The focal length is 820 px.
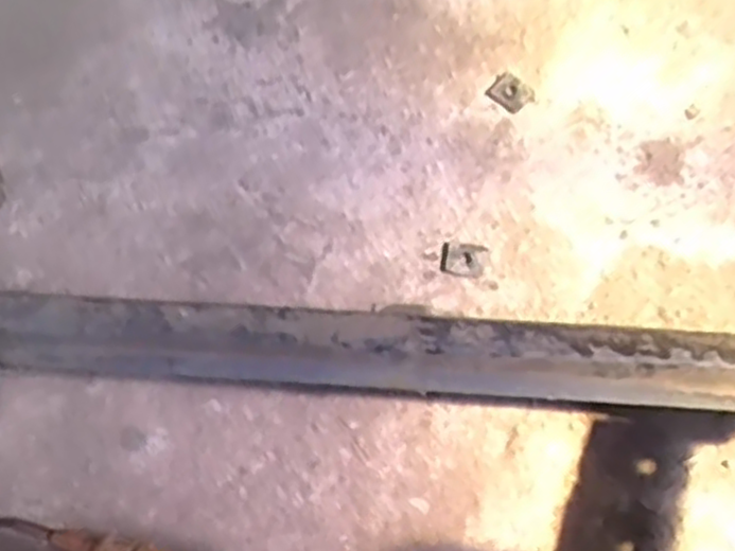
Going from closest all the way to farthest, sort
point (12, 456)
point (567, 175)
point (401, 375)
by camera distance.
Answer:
1. point (401, 375)
2. point (12, 456)
3. point (567, 175)

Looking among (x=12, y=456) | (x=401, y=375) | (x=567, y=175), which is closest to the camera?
(x=401, y=375)

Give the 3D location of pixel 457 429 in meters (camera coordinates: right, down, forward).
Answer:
(0.076, 0.130, 0.683)

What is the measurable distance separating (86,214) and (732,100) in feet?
2.034

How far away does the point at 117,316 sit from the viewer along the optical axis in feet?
2.070

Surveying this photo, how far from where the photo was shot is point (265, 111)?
2.643ft

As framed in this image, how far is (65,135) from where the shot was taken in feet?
2.656

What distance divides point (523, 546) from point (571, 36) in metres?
0.486

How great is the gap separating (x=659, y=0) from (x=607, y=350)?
406 millimetres

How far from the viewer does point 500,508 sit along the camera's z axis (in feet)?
2.169

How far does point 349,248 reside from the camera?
74.6 centimetres

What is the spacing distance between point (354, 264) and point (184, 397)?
0.191 metres

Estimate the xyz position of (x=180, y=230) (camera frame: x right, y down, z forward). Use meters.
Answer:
(-0.174, -0.042, 0.763)

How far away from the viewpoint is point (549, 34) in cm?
81.4

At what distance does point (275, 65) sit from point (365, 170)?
0.509ft

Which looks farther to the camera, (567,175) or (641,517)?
(567,175)

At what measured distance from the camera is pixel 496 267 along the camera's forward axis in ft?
2.396

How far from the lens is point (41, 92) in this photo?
0.832m

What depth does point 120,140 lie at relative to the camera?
2.615 ft

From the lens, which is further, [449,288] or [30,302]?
[449,288]

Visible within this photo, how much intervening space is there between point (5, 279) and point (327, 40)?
15.26 inches

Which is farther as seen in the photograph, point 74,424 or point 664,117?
point 664,117

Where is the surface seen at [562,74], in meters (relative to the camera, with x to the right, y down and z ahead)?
(0.188, -0.194, 0.798)
